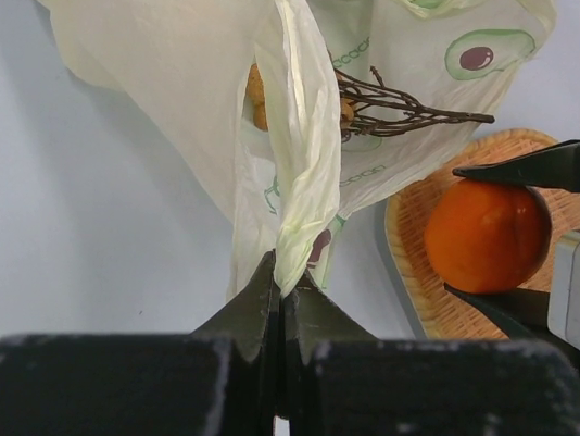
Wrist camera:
lens-to-surface at (x=378, y=45) distance ... 316 millimeters.
nearer item, the surface at (x=577, y=164) vs the surface at (x=216, y=299) ... The surface at (x=577, y=164).
depth of the surface at (x=494, y=243) ... 262 millimeters.
measured distance the surface at (x=494, y=243) to the surface at (x=297, y=271) ... 194 millimeters.
spatial distance the surface at (x=388, y=136) to the surface at (x=216, y=299) ... 170 millimeters.
